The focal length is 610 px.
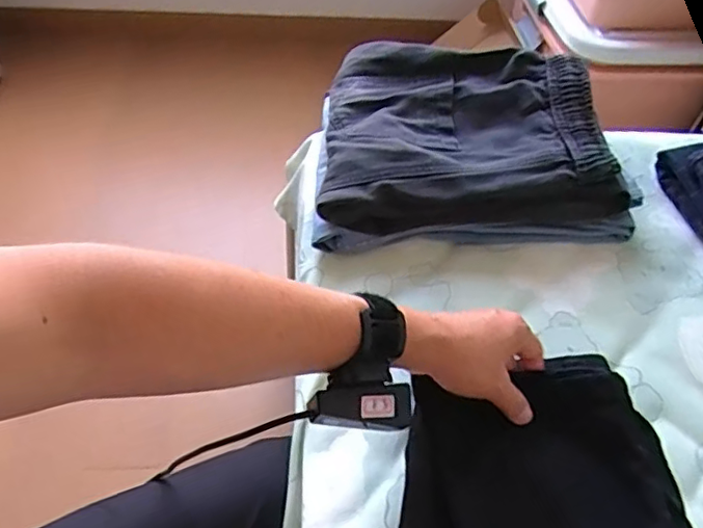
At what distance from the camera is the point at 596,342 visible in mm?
628

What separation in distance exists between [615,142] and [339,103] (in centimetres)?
37.6

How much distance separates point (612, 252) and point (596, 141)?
0.126m

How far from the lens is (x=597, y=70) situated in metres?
1.276

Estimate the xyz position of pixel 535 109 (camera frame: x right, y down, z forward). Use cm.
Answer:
(21.8, -18.3, 72.7)

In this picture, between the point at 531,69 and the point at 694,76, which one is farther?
the point at 694,76

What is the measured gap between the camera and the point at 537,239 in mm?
697

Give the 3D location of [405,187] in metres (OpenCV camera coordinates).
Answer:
(0.057, -0.080, 0.641)

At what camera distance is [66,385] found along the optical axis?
310 mm

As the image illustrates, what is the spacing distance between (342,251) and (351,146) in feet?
0.389

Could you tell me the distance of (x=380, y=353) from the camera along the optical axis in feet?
1.407

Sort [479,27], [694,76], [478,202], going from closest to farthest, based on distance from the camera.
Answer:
[478,202] < [694,76] < [479,27]

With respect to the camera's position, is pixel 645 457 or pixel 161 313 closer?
pixel 161 313

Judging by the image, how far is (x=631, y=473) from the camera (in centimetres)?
49.1

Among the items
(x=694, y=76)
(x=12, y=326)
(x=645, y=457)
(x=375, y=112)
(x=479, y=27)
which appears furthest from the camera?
(x=479, y=27)

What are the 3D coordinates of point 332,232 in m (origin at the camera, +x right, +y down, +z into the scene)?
(-0.020, -0.034, 0.650)

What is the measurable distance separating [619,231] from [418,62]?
12.52 inches

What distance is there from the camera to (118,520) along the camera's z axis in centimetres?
49.2

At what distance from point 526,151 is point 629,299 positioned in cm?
19.6

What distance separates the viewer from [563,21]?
1311 millimetres

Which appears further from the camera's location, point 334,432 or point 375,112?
point 375,112

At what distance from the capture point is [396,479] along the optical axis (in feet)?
1.719

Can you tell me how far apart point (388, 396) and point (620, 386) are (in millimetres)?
222
